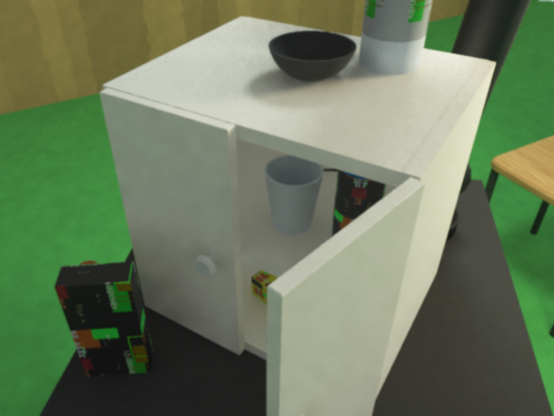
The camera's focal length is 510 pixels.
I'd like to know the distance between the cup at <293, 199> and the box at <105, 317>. Just about 27.9 cm.
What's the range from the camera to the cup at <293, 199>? About 61.3 cm from the camera.
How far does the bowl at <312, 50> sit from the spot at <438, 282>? Close to 44.9 cm.
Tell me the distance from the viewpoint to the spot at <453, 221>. 93.7 cm or so.
